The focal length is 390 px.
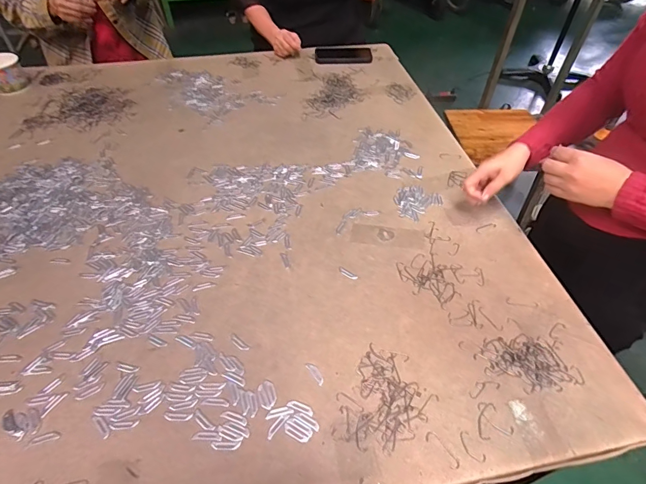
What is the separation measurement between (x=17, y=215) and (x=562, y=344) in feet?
3.115

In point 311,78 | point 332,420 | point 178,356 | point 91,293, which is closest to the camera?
point 332,420

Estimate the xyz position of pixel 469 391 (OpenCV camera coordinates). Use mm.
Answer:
(196, 200, 525)

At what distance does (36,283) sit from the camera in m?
0.629

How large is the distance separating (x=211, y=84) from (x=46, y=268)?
27.06 inches

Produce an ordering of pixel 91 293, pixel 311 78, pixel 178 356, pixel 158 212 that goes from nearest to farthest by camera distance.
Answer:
pixel 178 356, pixel 91 293, pixel 158 212, pixel 311 78

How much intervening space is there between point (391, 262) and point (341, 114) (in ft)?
1.652

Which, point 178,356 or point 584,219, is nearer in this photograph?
point 178,356

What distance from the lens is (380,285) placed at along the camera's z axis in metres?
0.641

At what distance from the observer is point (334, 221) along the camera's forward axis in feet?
2.412

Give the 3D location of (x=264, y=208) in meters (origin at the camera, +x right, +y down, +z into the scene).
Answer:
(-0.114, -0.064, 0.762)

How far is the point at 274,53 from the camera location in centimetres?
124.6

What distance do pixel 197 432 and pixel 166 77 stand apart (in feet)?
3.327

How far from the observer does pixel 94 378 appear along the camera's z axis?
0.531m

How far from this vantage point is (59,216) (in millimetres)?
739

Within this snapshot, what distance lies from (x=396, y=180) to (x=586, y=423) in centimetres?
51.4

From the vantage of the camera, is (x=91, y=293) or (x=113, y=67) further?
(x=113, y=67)

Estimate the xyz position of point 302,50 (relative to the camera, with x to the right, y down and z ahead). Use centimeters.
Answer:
(-6.5, -61.5, 125.5)

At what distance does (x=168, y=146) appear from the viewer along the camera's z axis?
0.893 meters

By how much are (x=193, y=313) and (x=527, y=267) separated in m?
0.550

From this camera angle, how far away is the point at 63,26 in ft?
4.009

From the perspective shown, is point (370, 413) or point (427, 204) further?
point (427, 204)

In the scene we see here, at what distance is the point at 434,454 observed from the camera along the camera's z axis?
1.554 ft
